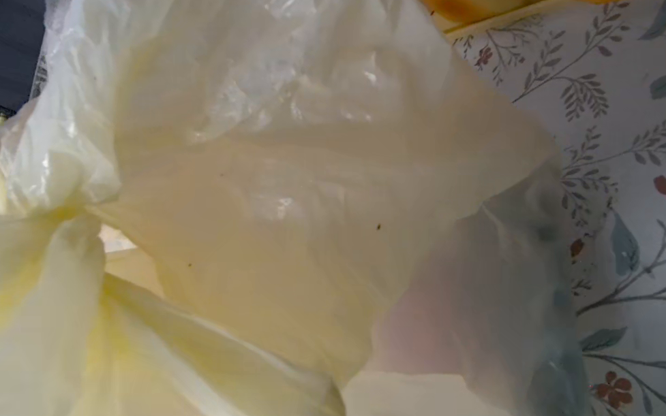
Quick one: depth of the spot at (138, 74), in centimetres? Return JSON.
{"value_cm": 11.8}
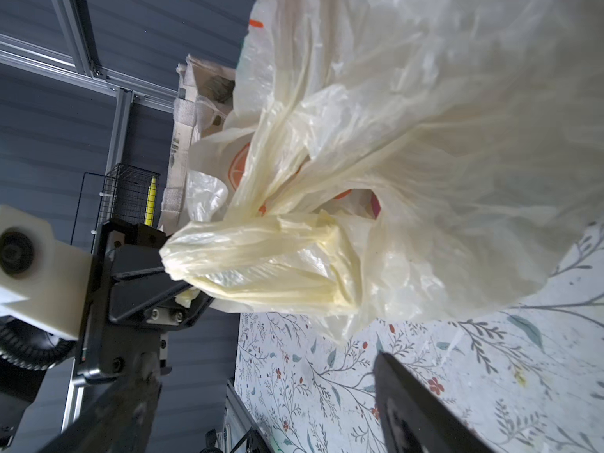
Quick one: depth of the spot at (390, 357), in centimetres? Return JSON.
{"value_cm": 9.2}
